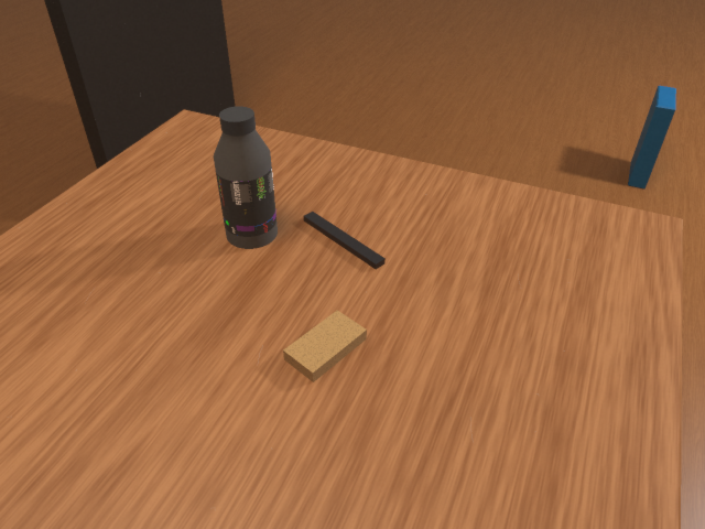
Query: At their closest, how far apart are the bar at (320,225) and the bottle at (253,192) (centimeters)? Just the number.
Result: 2.9
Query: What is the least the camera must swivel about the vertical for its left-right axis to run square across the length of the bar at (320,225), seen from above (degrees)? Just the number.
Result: 44
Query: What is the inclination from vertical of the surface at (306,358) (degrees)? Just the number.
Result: 89
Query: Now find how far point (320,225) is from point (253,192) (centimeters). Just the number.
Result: 8.5
